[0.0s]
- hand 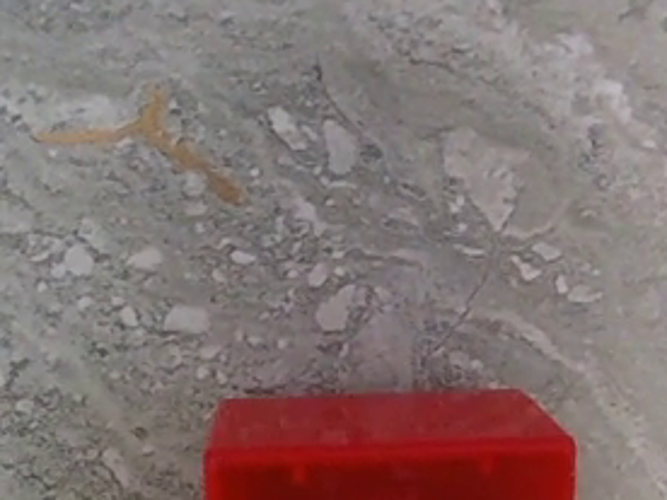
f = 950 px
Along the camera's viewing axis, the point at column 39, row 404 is 3.9 inches out.
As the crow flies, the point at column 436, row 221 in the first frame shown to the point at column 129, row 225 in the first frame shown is 1.3 inches.
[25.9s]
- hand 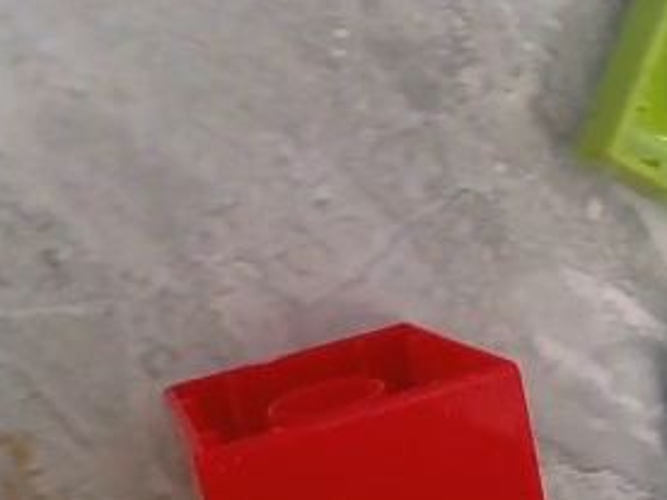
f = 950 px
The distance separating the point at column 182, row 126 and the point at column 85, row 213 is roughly 0.6 inches.
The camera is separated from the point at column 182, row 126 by 4.4 inches.
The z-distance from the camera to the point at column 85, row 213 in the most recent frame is 4.3 inches.
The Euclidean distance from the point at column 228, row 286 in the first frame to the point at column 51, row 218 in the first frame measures 0.8 inches.
